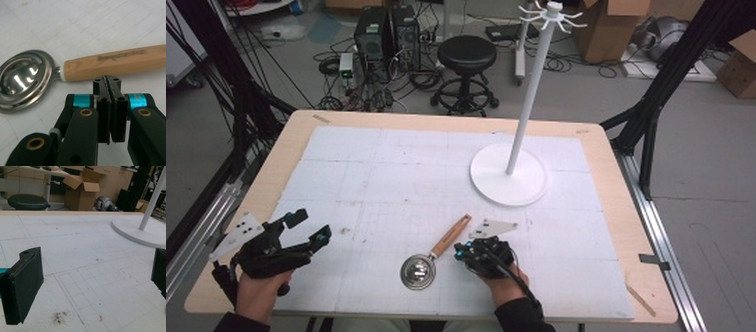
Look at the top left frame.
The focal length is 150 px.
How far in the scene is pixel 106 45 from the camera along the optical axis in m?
0.161

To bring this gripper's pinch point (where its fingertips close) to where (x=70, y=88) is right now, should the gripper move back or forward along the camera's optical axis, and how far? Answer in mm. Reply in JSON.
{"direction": "forward", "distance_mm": 30}

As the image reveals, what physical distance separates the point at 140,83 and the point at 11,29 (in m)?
0.180

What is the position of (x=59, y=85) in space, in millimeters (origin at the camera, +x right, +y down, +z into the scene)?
(-22, 2, 145)

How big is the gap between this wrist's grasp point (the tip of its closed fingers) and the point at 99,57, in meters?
0.032

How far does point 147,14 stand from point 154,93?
10.5cm

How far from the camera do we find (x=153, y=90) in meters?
0.126

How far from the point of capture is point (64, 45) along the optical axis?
17.2 centimetres

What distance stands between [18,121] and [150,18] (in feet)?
0.579

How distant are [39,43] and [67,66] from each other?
0.225 feet

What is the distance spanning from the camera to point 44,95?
0.467ft

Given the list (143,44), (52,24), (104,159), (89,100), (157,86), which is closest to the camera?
(89,100)

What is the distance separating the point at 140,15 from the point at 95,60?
98mm

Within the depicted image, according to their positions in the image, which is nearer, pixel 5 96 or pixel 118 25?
pixel 5 96

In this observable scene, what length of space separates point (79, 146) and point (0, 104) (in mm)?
118

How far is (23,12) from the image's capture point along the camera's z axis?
0.224 m

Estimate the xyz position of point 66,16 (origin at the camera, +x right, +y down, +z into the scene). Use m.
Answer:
(-0.021, -0.089, 0.200)

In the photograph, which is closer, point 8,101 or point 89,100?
point 89,100

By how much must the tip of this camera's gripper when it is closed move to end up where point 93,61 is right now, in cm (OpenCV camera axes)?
(-0.5, -2.5, 1.6)

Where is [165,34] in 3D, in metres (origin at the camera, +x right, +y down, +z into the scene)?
(0.088, -0.051, 0.154)

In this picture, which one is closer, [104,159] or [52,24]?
[104,159]

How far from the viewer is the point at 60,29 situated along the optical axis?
0.188m

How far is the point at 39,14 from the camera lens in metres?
0.214

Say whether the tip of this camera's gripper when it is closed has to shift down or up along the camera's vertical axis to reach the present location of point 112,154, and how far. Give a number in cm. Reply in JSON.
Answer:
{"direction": "down", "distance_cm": 4.5}

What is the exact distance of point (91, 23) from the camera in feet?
0.604

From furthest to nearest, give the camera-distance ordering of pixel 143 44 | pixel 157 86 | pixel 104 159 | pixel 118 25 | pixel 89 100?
pixel 118 25
pixel 143 44
pixel 157 86
pixel 104 159
pixel 89 100

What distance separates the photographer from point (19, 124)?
0.132 metres
